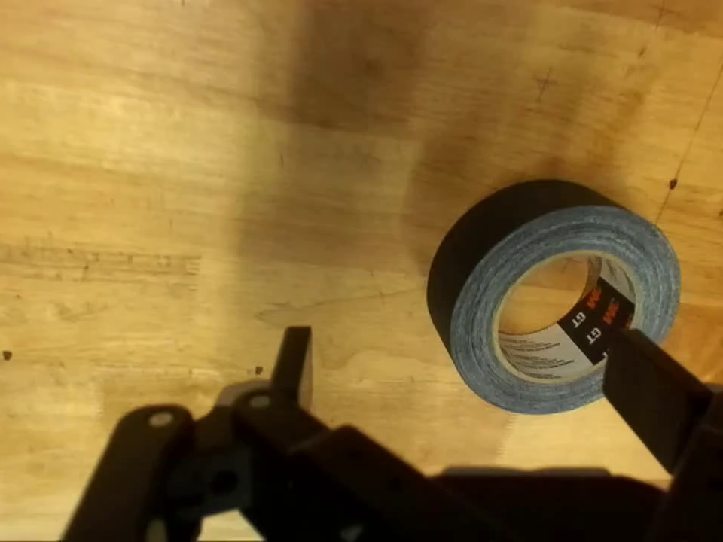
Seen from the camera, the surface at [544, 262] lies at a depth of 278 millimetres.
The table at pixel [100, 188] appears at a camera distance of 278 millimetres.
As the crow flies, the surface at [675, 207] to the surface at [153, 140] is 297 millimetres.
